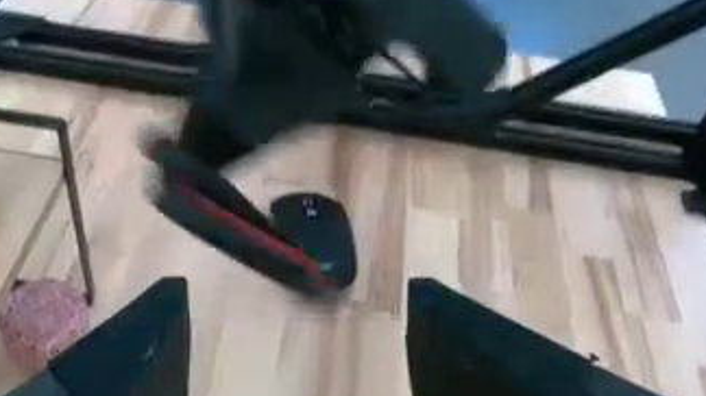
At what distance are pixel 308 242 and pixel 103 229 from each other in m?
0.177

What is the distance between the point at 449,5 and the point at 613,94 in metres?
0.748

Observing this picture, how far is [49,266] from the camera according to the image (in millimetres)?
542

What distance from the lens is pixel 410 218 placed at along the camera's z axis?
0.667 meters

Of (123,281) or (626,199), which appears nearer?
(123,281)

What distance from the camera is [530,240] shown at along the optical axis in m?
0.675

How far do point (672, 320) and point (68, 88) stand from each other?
59.6cm

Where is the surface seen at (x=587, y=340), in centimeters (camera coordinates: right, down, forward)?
(18.3, 11.4, 60.2)

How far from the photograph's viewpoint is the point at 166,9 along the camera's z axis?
804 millimetres

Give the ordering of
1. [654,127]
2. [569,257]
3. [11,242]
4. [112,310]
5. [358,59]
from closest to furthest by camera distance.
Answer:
[358,59]
[11,242]
[112,310]
[569,257]
[654,127]

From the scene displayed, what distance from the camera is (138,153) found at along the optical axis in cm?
65.5

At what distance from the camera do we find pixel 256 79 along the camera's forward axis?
0.261 metres

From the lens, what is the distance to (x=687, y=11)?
698 mm

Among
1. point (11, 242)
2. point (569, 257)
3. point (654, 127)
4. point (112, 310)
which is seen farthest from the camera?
point (654, 127)

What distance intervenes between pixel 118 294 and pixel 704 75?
237.8 centimetres

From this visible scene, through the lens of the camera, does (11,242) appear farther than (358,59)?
Yes

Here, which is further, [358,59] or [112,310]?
[112,310]

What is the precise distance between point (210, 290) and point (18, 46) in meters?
0.344

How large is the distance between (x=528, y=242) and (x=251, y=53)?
18.39 inches

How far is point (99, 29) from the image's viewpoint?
72.1cm

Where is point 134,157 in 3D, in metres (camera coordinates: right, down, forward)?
(-0.210, -0.038, 0.651)

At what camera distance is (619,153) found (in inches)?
30.73

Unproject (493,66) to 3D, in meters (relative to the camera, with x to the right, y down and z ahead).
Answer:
(0.041, -0.040, 0.224)
